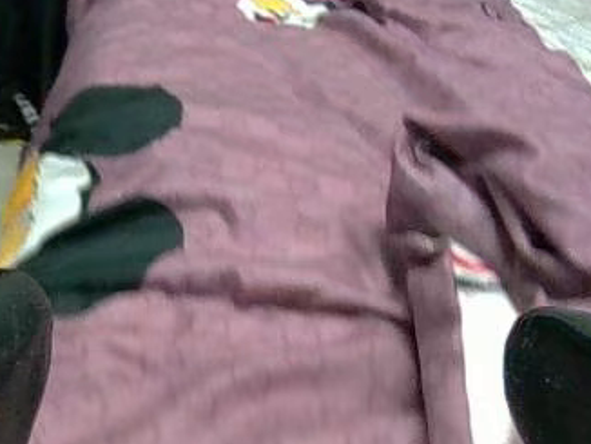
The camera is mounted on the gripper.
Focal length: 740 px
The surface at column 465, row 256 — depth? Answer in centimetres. 28.8
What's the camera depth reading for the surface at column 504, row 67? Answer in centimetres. 62.7
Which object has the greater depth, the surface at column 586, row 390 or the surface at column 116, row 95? surface at column 116, row 95
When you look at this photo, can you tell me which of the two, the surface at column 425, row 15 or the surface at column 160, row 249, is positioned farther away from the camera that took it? surface at column 425, row 15
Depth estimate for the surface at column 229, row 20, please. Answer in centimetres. 63.1
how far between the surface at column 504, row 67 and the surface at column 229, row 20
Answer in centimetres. 23.1
